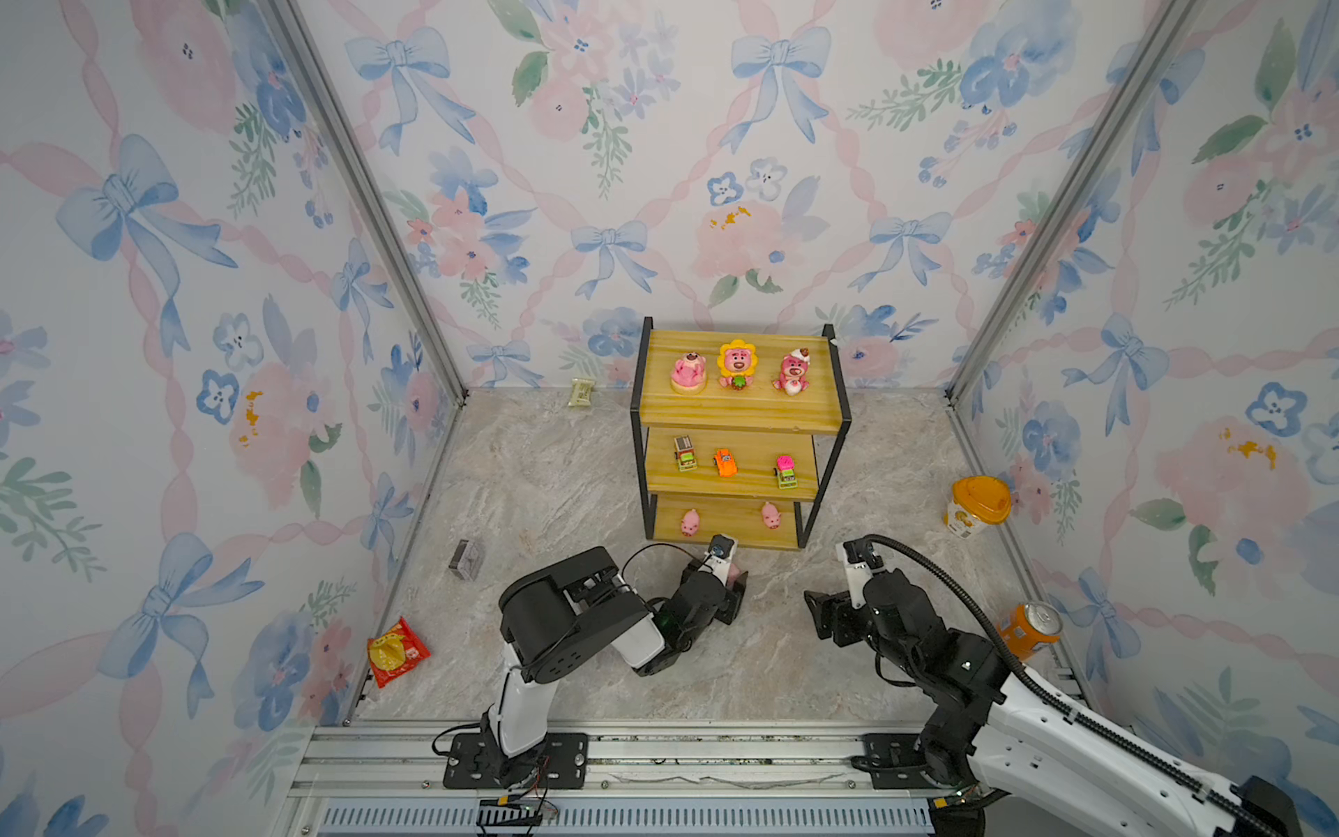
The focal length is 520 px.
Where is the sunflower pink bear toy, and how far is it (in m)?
(737, 360), 0.721 m
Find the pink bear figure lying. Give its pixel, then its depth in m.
(793, 372), 0.716 m
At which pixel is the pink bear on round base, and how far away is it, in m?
(690, 375), 0.728 m
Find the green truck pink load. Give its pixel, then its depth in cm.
(786, 470), 83.5 cm
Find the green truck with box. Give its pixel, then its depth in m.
(683, 446), 0.855 m
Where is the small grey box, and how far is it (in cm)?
(466, 560), 90.6 cm
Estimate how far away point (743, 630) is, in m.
0.880
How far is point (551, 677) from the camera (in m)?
0.497
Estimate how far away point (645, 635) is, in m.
0.635
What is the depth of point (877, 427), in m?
1.163
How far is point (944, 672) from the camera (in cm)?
57.5
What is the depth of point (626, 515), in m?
1.019
